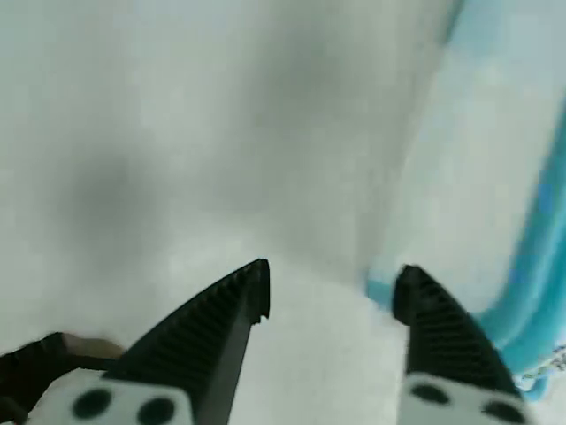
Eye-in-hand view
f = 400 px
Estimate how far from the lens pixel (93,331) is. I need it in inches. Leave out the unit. 9.4
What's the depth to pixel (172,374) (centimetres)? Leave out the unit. 8.4
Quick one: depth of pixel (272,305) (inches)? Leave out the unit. 9.3
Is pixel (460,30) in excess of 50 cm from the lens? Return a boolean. False
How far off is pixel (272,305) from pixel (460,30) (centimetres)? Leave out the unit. 19.4
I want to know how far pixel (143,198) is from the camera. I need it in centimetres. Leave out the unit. 23.9
